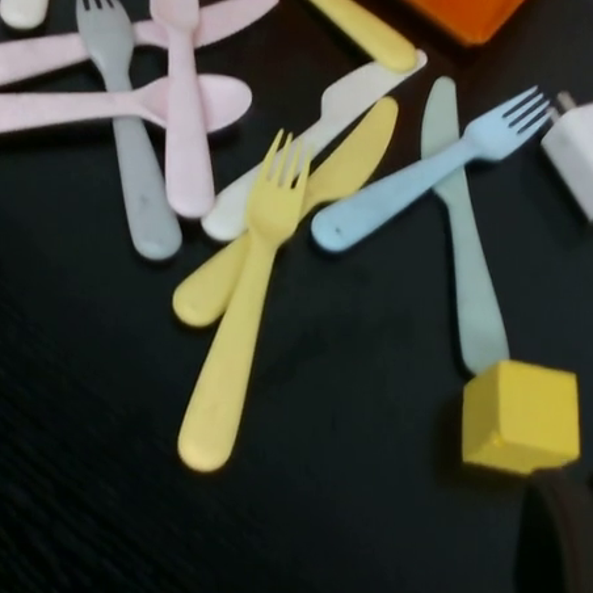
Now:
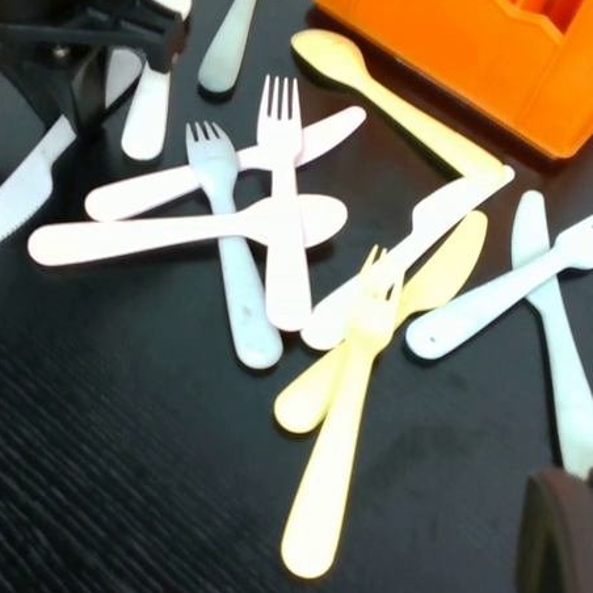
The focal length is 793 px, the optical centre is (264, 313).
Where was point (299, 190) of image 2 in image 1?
[199, 70]
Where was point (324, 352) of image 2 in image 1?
[226, 243]
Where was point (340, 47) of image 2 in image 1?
out of view
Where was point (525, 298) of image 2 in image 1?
[432, 189]
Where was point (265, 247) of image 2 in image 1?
[164, 129]
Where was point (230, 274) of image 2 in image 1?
[126, 159]
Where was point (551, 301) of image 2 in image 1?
[458, 192]
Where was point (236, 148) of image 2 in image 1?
[132, 20]
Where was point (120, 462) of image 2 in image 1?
[5, 358]
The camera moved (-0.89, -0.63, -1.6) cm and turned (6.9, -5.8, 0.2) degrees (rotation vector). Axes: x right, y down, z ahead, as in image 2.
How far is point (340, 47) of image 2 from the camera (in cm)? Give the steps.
In image 1: out of view, so can't triangulate
Depth by eye ≈ 48.7 cm
